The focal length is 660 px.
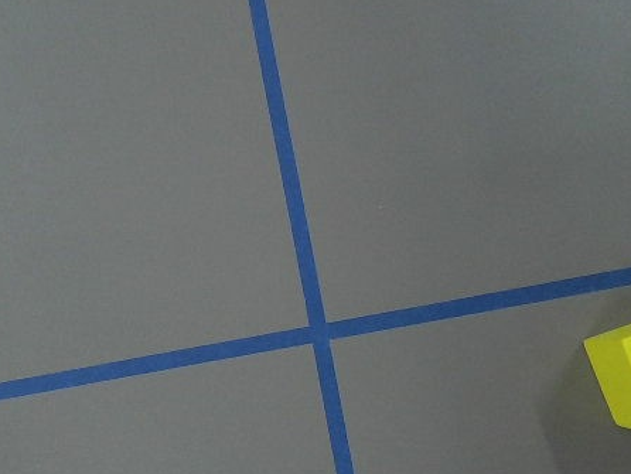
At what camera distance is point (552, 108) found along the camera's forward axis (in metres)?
0.404

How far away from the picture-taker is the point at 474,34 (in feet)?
1.347

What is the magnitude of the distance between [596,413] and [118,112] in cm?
33.3

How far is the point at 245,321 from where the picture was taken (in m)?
0.384

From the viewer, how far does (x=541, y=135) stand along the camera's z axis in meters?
0.402

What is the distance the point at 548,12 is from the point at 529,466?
0.884 feet

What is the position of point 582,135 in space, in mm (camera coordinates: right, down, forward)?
(157, -60, 402)

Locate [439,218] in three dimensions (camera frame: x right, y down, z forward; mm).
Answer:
(73, -11, 394)

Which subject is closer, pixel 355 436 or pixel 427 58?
pixel 355 436

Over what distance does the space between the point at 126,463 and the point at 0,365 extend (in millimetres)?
96

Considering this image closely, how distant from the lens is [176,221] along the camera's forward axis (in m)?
0.393

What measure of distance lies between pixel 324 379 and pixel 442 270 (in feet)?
0.308

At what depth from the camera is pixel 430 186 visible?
0.397 metres

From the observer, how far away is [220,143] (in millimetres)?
400

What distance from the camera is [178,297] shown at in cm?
38.6

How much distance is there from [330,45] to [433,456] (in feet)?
0.825

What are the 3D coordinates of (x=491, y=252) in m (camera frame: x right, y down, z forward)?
(0.103, 0.009, 0.391)

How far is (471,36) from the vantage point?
1.347ft

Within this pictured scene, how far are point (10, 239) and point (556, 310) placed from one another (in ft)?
1.073

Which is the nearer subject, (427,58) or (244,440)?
(244,440)

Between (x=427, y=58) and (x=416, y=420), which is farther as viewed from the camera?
(x=427, y=58)
